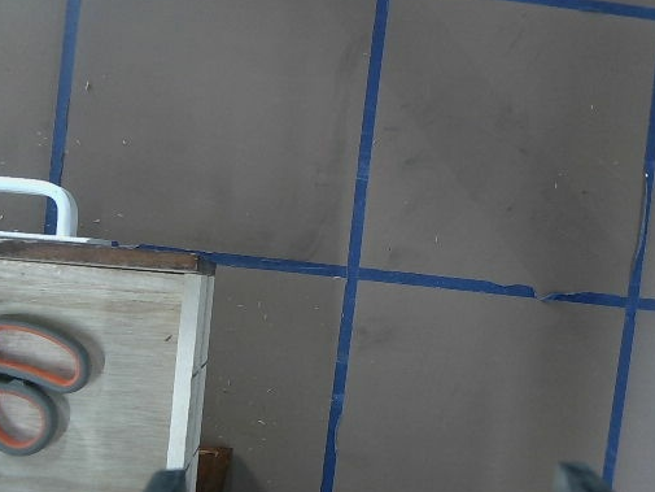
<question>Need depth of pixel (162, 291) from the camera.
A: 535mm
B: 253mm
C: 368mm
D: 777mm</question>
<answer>C</answer>
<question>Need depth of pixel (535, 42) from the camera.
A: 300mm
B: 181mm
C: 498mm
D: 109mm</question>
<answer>C</answer>
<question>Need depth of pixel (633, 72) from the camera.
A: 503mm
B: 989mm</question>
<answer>A</answer>
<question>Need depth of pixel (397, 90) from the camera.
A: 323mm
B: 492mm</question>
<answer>B</answer>
